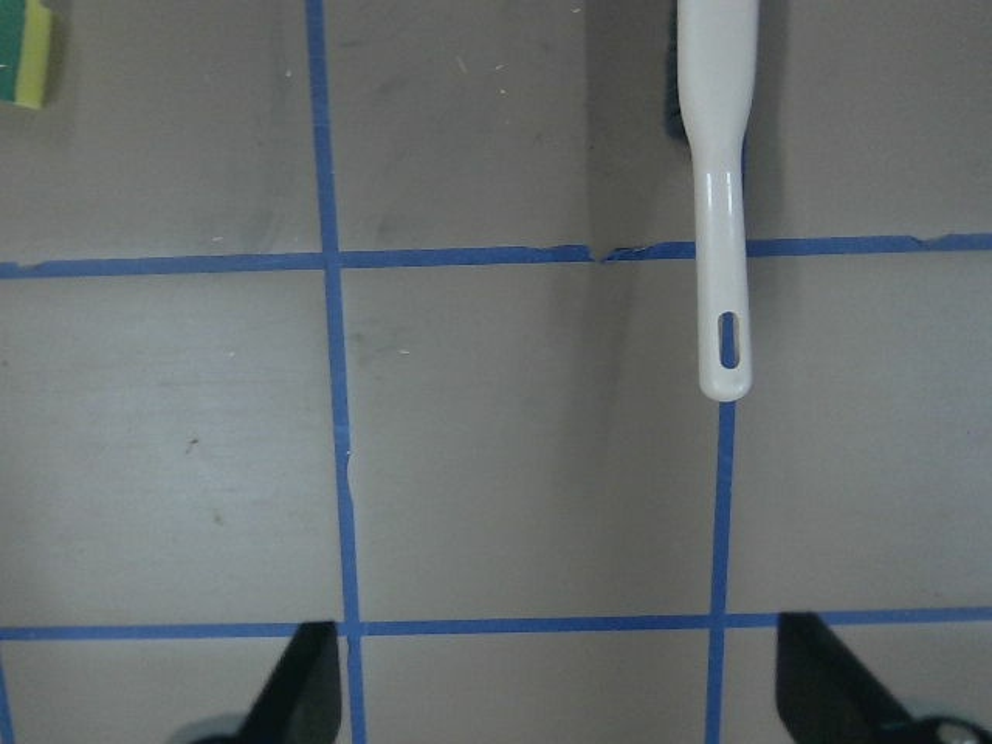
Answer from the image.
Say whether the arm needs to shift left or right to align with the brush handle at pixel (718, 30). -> Right.
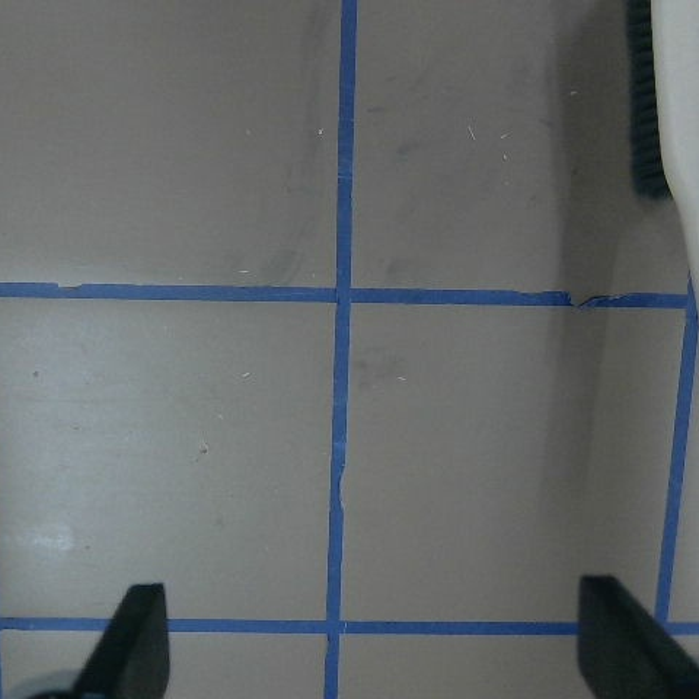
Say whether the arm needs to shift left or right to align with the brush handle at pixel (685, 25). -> Right.
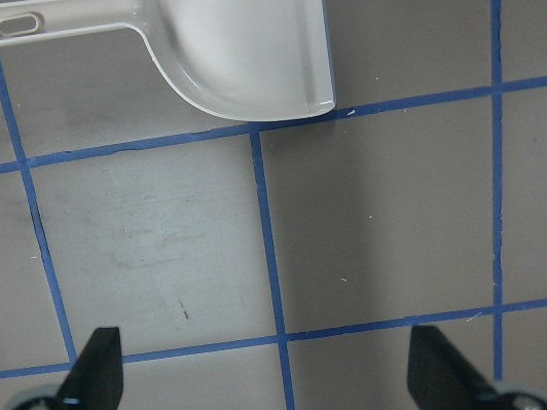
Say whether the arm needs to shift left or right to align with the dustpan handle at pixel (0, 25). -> Left.
